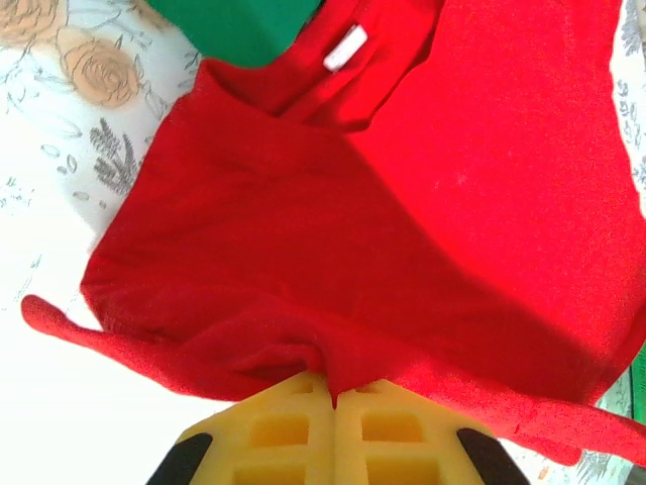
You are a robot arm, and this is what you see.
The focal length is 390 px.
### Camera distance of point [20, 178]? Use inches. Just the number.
6.3

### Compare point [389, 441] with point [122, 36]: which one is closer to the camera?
point [389, 441]

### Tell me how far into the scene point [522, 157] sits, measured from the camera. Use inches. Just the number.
13.1

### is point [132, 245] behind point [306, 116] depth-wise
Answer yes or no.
No.

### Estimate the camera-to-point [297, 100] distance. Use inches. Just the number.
8.2

